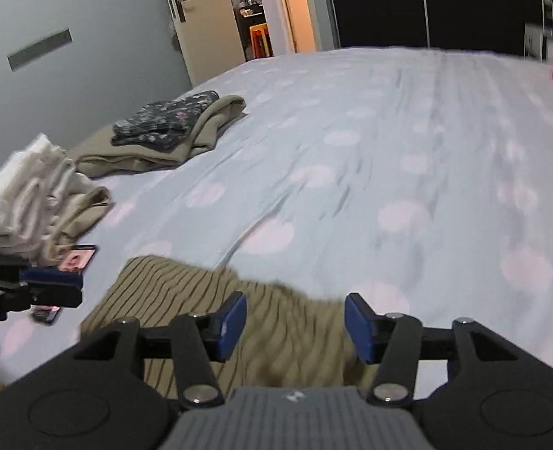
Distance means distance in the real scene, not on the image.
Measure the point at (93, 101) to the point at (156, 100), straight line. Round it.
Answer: around 0.5 m
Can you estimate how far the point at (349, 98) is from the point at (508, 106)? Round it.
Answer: around 0.4 m
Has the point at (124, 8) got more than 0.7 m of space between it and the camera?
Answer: yes
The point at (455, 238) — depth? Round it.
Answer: around 0.3 m
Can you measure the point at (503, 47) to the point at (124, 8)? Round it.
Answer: around 2.4 m
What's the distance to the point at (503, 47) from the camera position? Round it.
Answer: around 1.4 m
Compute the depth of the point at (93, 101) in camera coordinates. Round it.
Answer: around 1.6 m
